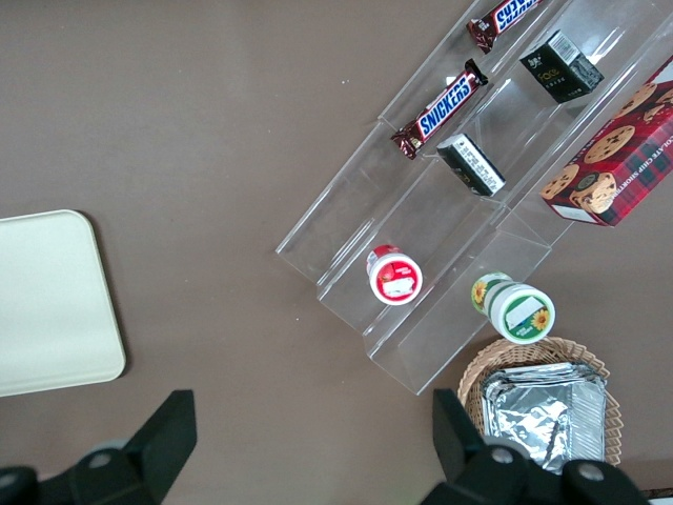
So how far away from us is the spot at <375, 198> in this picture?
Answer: The spot at <375, 198> has a depth from the camera of 586 millimetres.
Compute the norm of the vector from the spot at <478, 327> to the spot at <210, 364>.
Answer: The distance from the spot at <478, 327> to the spot at <210, 364> is 388 millimetres.
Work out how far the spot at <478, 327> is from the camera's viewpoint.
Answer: Relative to the camera, the spot at <478, 327> sits at a depth of 515 millimetres.
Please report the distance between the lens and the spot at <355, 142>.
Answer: The z-distance from the camera to the spot at <355, 142> is 572 millimetres.
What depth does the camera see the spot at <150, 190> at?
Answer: The scene depth at the spot at <150, 190> is 576 millimetres.
